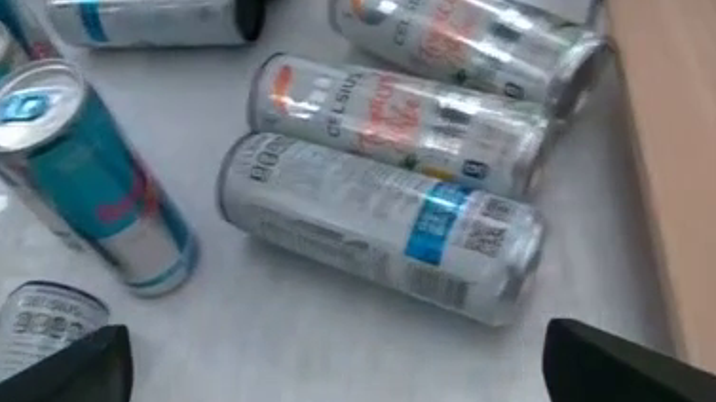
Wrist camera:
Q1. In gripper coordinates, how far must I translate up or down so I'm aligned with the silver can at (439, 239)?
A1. Move 0.03 m down.

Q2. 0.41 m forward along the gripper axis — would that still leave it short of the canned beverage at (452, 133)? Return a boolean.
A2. false

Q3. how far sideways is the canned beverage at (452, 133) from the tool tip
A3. Best guess: 0.07 m right.

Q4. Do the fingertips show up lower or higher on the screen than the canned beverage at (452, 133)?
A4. In the image, the fingertips appear lower than the canned beverage at (452, 133).

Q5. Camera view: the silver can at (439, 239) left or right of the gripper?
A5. Right!

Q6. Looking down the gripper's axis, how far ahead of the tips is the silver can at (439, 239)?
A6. Looks like 0.16 m.

